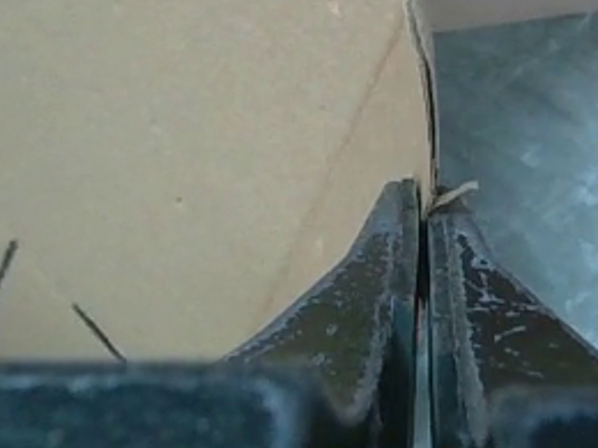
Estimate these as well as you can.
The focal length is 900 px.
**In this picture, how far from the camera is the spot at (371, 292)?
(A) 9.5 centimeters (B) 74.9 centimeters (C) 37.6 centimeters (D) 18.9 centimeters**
A

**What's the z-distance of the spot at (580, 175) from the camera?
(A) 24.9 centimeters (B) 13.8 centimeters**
A

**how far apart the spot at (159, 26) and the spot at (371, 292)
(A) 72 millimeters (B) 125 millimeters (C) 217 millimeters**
B

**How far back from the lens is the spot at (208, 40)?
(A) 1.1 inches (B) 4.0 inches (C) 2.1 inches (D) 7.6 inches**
D

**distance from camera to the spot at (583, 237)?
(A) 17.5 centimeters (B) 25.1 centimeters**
B

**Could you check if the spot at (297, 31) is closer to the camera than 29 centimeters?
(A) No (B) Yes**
B

